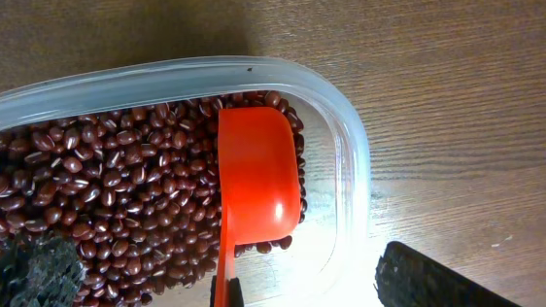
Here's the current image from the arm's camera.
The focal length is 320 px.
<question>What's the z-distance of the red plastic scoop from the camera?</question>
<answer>roughly 4.7 in</answer>
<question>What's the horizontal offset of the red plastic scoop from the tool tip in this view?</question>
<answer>0.4 in right</answer>
